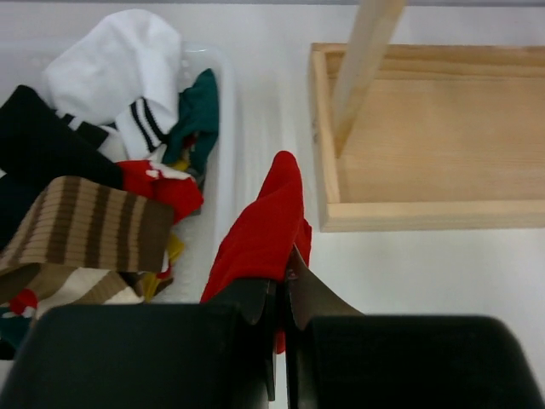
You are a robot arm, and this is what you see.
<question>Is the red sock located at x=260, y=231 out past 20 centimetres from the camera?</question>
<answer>Nope.</answer>
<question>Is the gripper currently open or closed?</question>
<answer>Closed on a fabric item</answer>
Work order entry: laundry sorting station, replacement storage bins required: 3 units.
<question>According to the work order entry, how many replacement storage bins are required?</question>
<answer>3 units</answer>
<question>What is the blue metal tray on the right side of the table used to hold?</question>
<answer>The tray on the right is made of light-coloured wood rather than blue metal, and no contents are visible in it.</answer>
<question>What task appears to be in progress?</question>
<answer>Sorting or moving socks between containers</answer>
